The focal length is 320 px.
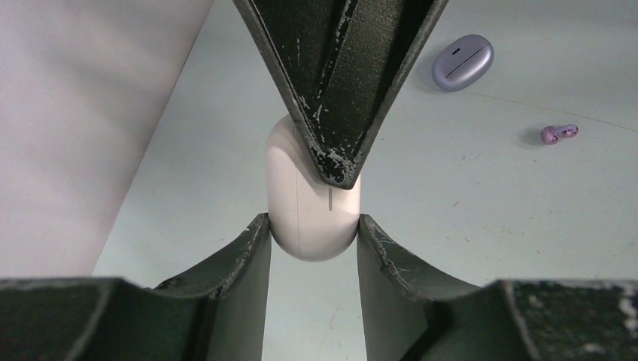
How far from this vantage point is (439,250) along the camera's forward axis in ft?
1.10

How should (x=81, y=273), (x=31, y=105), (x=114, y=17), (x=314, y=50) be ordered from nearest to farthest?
(x=314, y=50)
(x=31, y=105)
(x=114, y=17)
(x=81, y=273)

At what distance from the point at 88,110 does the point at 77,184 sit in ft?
0.36

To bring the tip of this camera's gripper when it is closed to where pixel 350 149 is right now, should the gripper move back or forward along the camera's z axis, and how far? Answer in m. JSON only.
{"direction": "back", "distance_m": 0.041}

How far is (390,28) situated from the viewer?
0.09m

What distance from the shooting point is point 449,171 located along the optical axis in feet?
1.13

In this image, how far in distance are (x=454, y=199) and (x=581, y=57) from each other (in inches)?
7.27

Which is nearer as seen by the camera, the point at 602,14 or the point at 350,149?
the point at 350,149

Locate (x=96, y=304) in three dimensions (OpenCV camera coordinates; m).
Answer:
(-0.025, 0.014, 0.036)

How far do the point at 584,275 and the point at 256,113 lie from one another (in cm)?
40.8

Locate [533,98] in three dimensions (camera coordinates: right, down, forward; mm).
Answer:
(215, -84, 325)

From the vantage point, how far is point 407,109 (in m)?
0.37

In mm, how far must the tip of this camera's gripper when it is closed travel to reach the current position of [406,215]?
227

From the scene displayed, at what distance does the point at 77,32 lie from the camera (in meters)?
0.40

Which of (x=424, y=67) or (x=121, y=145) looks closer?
(x=424, y=67)

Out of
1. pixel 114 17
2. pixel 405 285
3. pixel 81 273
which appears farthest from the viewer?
pixel 81 273

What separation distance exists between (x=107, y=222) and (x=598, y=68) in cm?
67.9

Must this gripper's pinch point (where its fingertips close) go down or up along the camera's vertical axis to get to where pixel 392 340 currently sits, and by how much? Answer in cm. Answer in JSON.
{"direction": "down", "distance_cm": 2.2}

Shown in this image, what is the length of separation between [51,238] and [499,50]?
63.8cm

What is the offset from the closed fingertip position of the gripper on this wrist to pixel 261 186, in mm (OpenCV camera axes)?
(-78, -11, 283)

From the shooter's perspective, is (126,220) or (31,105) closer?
(31,105)

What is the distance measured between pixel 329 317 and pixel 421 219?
152 millimetres

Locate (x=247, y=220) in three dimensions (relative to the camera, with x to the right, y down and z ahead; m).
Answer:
(-0.098, 0.053, 0.432)

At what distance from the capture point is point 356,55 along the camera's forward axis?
9.6 centimetres

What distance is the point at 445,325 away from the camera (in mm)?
50

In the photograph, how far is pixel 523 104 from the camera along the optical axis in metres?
0.33

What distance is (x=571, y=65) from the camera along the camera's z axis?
0.32m
